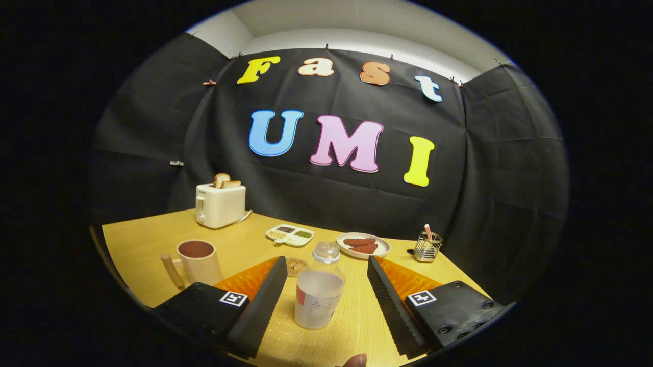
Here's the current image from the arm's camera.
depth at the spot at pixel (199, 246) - 20.3 cm
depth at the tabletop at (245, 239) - 46.2 cm
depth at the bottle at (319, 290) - 15.3 cm
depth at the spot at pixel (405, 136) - 79.5 cm
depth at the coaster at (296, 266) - 35.6 cm
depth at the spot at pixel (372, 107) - 80.4 cm
